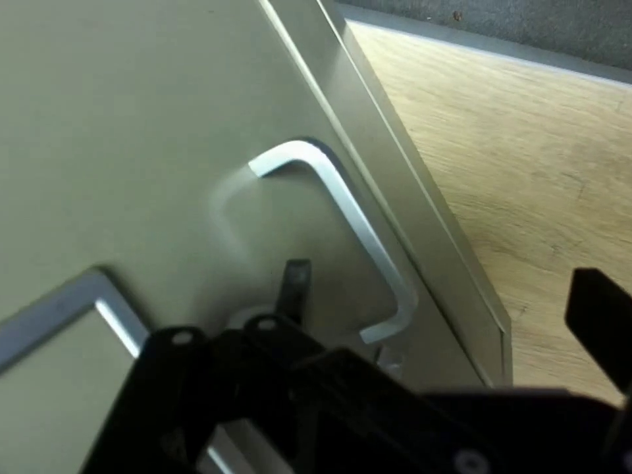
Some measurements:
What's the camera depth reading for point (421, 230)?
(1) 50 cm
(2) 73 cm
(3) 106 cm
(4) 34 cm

(4)

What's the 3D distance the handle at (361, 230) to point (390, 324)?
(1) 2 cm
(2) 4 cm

(2)

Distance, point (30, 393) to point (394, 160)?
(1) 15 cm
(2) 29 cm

(2)

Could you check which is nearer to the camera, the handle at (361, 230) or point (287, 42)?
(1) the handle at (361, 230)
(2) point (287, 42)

(1)

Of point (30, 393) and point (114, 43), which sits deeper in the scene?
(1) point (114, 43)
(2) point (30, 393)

(1)

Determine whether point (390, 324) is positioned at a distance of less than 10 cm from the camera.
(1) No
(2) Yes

(1)

